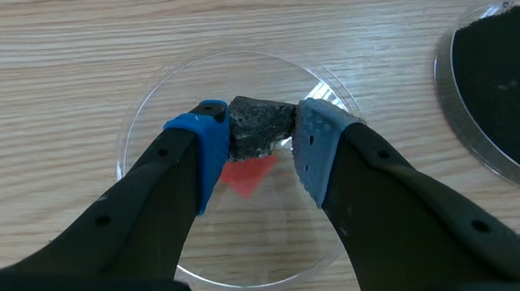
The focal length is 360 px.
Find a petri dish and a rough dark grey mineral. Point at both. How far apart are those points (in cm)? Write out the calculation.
Petri dish: at (261, 235), depth ≈ 13.2 cm
Rough dark grey mineral: at (260, 123), depth ≈ 14.6 cm
Offset across the image ≈ 4.1 cm
Depth offset = 14.6 − 13.2 = 1.4 cm
Straight-line distance = √(offset across the image² + depth offset²) = √(4.1² + 1.4²) = 4.3 cm
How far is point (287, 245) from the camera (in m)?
0.131
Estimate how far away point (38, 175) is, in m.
0.140
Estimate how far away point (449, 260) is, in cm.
7.1
